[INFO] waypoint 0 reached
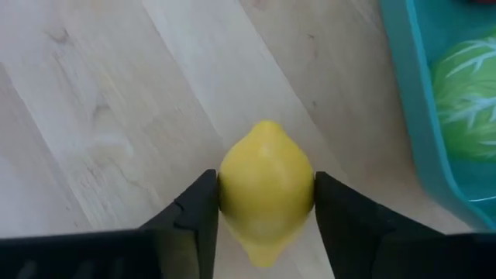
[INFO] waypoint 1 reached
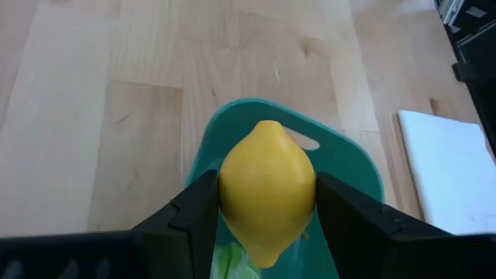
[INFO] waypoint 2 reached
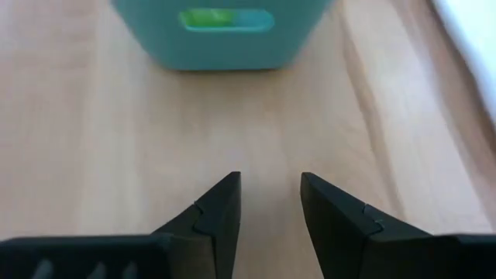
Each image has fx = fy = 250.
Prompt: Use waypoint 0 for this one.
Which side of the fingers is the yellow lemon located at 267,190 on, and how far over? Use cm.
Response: 0.4 centimetres to the left

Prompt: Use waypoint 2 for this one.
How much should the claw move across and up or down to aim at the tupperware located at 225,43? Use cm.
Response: 2.1 centimetres to the left, 5.9 centimetres up

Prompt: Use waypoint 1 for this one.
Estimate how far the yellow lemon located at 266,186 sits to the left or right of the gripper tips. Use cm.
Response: 0.4 centimetres to the left

